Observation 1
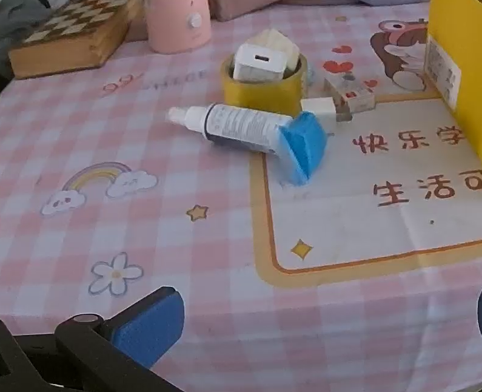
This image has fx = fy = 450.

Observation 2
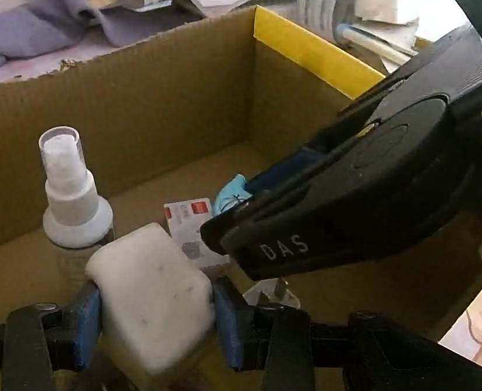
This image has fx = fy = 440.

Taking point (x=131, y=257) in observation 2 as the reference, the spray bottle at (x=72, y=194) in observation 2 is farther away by 25 mm.
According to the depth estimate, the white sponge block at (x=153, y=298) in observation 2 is 139 mm from the camera.
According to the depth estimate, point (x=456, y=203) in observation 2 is 95 mm from the camera.
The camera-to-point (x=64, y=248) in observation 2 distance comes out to 185 mm.
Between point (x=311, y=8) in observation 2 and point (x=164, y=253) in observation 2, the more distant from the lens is point (x=311, y=8) in observation 2.
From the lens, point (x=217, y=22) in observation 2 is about 262 mm away.
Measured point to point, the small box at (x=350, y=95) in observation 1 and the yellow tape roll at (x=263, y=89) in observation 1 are 84 mm apart.
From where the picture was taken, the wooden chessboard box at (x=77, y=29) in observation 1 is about 555 mm away.
